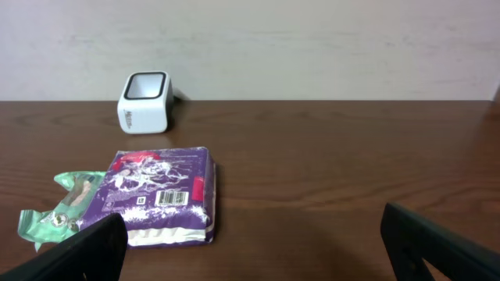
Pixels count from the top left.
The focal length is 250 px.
[request] If this image were rotated 180 degrees, which side of the gripper would the barcode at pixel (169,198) be on, left or right?
[1] right [2] left
[reply] [1]
[request] If the image were rotated by two quarter turns, would the barcode sit on the left or right?
[1] right [2] left
[reply] [1]
[request] To centre the green packet at pixel (48,226), which direction would be counterproductive to pan, left or right?
[1] right [2] left
[reply] [1]
